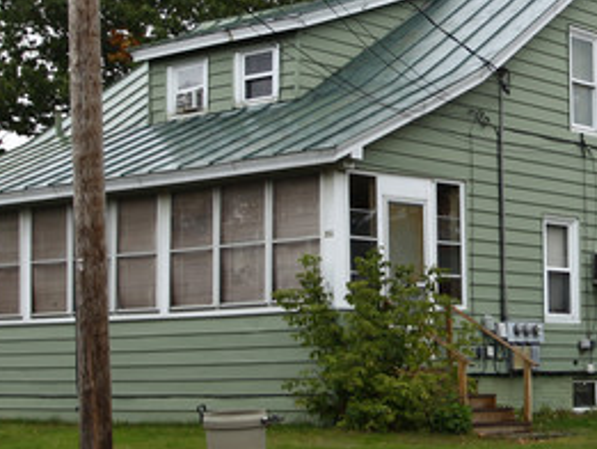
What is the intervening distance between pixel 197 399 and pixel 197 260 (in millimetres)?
2043

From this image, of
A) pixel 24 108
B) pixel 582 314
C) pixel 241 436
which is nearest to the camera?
pixel 241 436

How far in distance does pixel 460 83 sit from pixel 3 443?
8.16 m

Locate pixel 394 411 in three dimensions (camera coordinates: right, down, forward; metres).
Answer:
(1.23, 2.37, 18.62)

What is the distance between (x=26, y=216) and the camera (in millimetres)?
24464

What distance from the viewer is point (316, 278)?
64.0 ft

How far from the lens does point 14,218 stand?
24.7 m

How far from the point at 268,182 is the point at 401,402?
3992 millimetres

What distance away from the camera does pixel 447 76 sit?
2179cm

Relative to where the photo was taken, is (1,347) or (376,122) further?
(1,347)

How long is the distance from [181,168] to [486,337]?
5088 mm

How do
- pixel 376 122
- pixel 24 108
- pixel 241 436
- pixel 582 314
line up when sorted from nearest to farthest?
pixel 241 436 < pixel 376 122 < pixel 582 314 < pixel 24 108

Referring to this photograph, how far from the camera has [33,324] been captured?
958 inches

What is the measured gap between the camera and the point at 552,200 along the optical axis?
23.3 metres

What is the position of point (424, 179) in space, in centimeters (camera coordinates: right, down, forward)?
(182, -65, 2109)

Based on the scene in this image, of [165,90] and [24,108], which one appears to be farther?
[24,108]

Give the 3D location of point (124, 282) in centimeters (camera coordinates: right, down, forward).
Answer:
(-268, 90, 2290)

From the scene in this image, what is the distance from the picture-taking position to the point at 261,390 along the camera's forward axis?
814 inches

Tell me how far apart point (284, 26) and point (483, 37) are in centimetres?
317

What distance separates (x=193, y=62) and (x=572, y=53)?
6.43m

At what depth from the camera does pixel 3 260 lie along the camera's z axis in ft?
82.1

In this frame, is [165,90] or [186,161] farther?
[165,90]

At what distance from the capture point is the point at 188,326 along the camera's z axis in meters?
21.7
